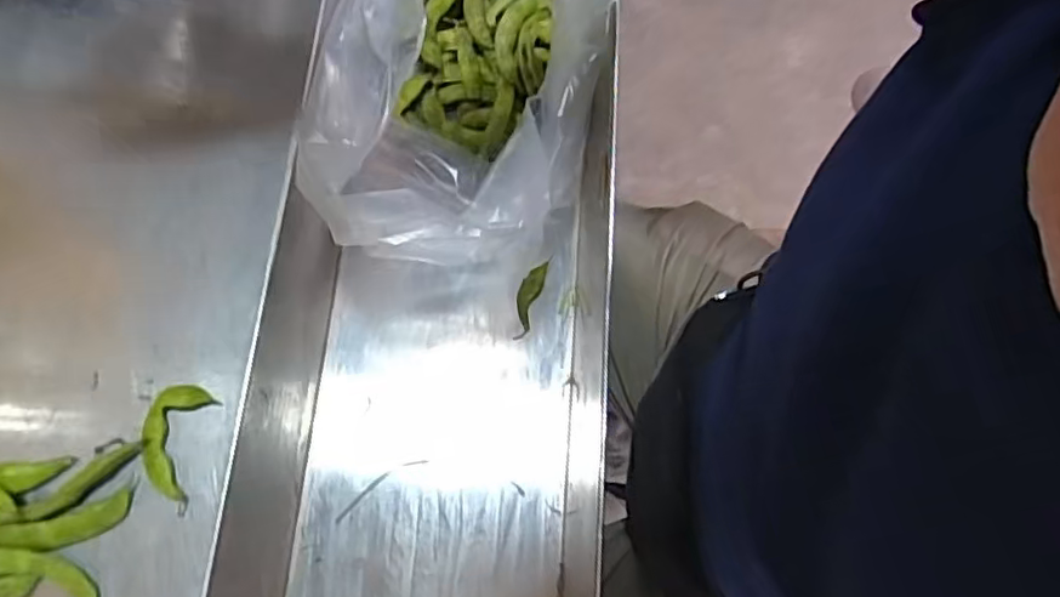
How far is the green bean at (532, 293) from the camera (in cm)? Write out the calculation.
Edge pixels: (541, 264), (516, 339)
Physical size ≈ 6.6 cm
Size in the image = √((541 − 516)² + (339 − 264)²) = 79 px
Focal length ≈ 720 px
Depth = focal length × physical size ÷ size in the image = 720 × 6.6 ÷ 79 = 60.2 cm
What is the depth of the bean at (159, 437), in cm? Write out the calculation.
Edge pixels: (194, 384), (159, 492)
Physical size ≈ 6.2 cm
Size in the image = √((194 − 159)² + (492 − 384)²) = 114 px
Depth = focal length × physical size ÷ size in the image = 720 × 6.2 ÷ 114 = 39.2 cm
